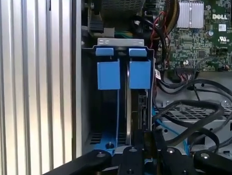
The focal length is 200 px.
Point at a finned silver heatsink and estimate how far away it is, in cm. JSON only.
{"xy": [191, 14], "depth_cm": 32.0}
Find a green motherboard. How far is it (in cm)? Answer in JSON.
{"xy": [231, 44], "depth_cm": 33.6}
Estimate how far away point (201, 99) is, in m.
0.347
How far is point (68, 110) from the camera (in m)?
0.340
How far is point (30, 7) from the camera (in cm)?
32.7
